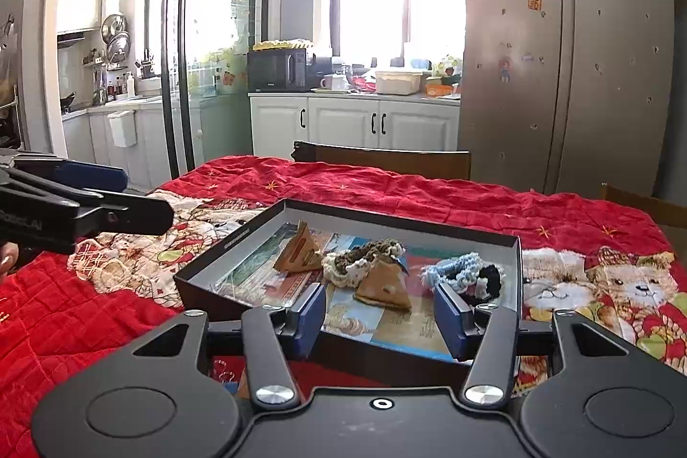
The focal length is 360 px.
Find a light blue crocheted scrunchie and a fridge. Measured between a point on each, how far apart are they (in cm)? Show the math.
Light blue crocheted scrunchie: at (467, 269), depth: about 33.5 cm
Fridge: at (568, 59), depth: about 117.6 cm
Gap across the image: about 90.3 cm
Depth gap = 117.6 - 33.5 = 84.1 cm
Total distance = sqrt(gap across the image^2 + depth gap^2) = sqrt(90.3^2 + 84.1^2) = 123.4 cm
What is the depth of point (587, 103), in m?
1.207
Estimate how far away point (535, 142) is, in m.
1.338
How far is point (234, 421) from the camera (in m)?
0.045
